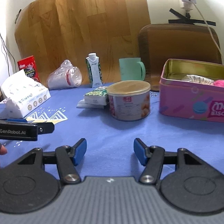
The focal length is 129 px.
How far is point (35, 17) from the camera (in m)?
0.474
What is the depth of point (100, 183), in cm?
5.4
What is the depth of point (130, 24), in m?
0.427
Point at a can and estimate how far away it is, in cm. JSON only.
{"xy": [130, 100], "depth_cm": 21.1}
